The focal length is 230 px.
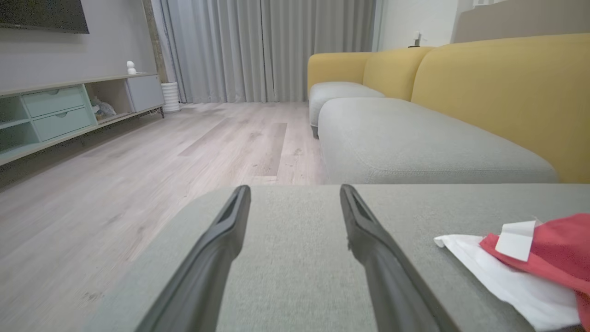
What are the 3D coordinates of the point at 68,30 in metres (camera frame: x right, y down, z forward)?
(-1.809, -1.161, 1.666)

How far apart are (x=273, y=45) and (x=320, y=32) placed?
0.689 m

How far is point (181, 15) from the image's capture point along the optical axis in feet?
9.974

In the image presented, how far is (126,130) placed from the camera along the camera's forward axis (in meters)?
2.162

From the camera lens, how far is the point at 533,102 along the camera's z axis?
26.30 inches

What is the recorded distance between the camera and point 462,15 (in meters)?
1.391

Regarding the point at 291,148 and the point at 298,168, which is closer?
the point at 298,168

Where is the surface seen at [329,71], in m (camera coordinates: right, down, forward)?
(0.412, -1.260, 2.693)

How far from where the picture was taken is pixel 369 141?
688 millimetres

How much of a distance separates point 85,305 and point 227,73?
3.420 m

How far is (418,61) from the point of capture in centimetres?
142.4

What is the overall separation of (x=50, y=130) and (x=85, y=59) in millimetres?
973

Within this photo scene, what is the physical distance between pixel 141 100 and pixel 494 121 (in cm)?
269.6

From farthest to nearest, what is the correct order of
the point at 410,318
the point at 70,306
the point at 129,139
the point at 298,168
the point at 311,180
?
the point at 129,139
the point at 298,168
the point at 311,180
the point at 70,306
the point at 410,318

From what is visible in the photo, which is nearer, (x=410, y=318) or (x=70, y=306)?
(x=410, y=318)

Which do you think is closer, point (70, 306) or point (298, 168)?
point (70, 306)

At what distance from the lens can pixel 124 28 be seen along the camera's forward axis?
7.618 ft

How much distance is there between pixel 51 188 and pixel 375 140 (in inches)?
64.94

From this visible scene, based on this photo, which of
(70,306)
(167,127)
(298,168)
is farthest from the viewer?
(167,127)

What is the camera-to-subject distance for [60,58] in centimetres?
168.9

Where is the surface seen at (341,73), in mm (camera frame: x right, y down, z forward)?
(548, -1214, 2652)

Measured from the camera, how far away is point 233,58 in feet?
10.799

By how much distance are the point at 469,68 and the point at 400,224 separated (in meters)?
1.062
